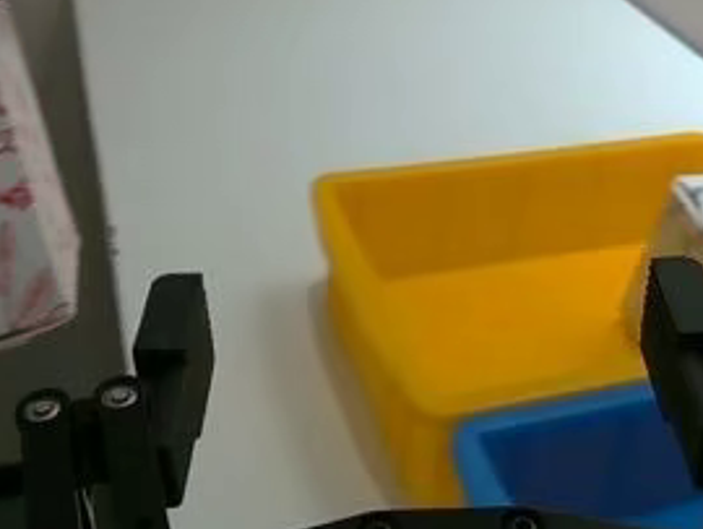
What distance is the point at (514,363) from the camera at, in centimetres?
I'd say 49.9 centimeters.

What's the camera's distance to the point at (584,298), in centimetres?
Maybe 53.3 centimeters.

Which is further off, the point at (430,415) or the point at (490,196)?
It's the point at (490,196).

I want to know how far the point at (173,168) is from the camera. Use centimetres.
Around 66.8 centimeters.

